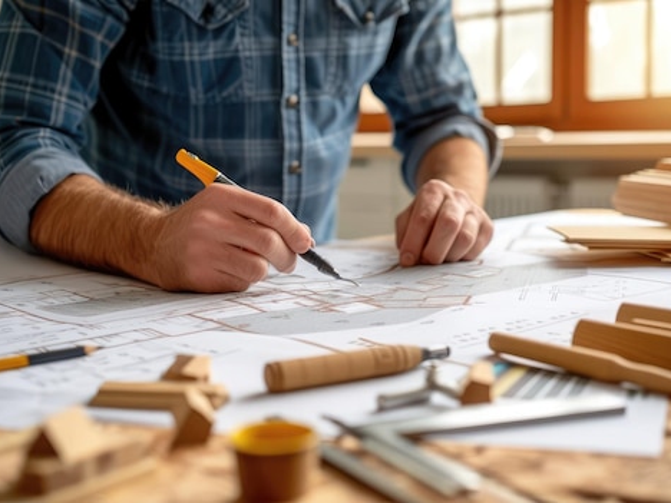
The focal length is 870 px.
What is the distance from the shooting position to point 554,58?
3044 millimetres

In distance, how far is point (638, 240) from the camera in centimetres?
111

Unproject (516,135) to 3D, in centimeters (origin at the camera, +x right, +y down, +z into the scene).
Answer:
(58, -37, 278)

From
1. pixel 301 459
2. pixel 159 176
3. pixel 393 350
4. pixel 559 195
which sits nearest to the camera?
pixel 301 459

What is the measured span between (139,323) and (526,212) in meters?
2.25

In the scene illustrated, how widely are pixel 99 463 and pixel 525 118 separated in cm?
295

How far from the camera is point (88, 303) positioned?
0.89 meters

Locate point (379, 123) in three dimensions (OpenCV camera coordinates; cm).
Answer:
(18, -52, 356)

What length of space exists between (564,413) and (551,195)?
2.37 meters

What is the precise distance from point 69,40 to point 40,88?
0.26 feet

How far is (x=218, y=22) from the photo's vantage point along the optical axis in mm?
1366

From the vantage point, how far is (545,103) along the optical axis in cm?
312

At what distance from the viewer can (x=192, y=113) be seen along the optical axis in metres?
1.41

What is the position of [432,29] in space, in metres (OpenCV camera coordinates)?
(0.18, -0.42, 1.64)

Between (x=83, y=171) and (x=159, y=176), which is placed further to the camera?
(x=159, y=176)

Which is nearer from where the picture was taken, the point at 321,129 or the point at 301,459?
the point at 301,459

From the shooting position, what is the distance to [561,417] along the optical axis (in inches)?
20.4

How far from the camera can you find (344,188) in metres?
3.24

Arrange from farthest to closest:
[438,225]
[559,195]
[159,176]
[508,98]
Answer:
[508,98]
[559,195]
[159,176]
[438,225]

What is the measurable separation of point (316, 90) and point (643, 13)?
1885mm

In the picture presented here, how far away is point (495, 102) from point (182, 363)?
2.90 meters

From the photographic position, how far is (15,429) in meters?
0.52

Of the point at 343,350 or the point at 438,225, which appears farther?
the point at 438,225
